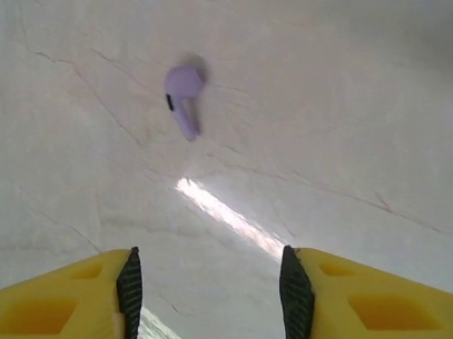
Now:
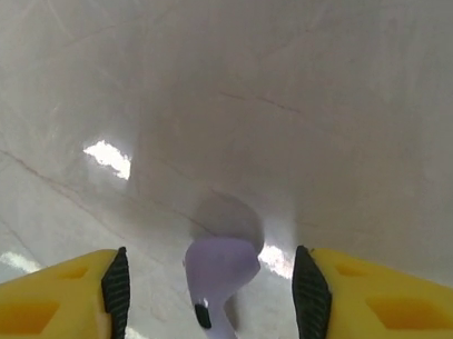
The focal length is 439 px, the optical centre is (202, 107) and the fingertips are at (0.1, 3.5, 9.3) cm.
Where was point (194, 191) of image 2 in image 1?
[173, 51]
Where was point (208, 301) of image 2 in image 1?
[170, 92]
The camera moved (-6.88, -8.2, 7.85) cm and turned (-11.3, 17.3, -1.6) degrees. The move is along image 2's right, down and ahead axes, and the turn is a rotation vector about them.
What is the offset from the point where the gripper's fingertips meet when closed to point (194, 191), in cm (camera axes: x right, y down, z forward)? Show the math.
Match in image 1: (173, 51)
Lens distortion: small
Corrected for the turn = (173, 51) rotated by (11.3, -17.3, 1.6) degrees = (30, -52)
Disparity in y = -52 − 191 = -243 px
Pixels from centre = -52 − 107 = -159 px
Depth = (focal length × move down − pixels from centre × move ahead) / disparity = (439 × (-8.2) − (-159) × 7.85) / (-243) = (-3599.8 − (-1248.15)) / (-243) = -2351.65 / (-243) = 9.7 cm
Right of the camera = (x − centre x) × depth / focal length = (194 − 202) × 9.7 / 439 = -0.2 cm
Down from the camera = (y − centre y) × depth / focal length = (191 − 107) × 9.7 / 439 = 1.9 cm
From the fingertips = (right, down, depth) − fingertips = (-0.2, 1.9, 9.7) − (0.1, 3.5, 9.3) = (-0.3, -1.6, 0.4) cm
Between the fingers? maybe
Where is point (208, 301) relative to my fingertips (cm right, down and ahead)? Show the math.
Match in image 1: (170, 92)
Lens distortion: small
Corrected for the turn = (170, 92) rotated by (11.3, -17.3, 1.6) degrees = (28, -4)
Disparity in y = -4 − 301 = -305 px
Pixels from centre = -4 − 107 = -111 px
Depth = (focal length × move down − pixels from centre × move ahead) / disparity = (439 × (-8.2) − (-111) × 7.85) / (-305) = (-3599.8 − (-871.35)) / (-305) = -2728.45 / (-305) = 8.9 cm
Right of the camera = (x − centre x) × depth / focal length = (208 − 202) × 8.9 / 439 = 0.1 cm
Down from the camera = (y − centre y) × depth / focal length = (301 − 107) × 8.9 / 439 = 3.9 cm
From the fingertips = (right, down, depth) − fingertips = (0.1, 3.9, 8.9) − (0.1, 3.5, 9.3) = (0.0, 0.4, -0.4) cm
Between the fingers? yes
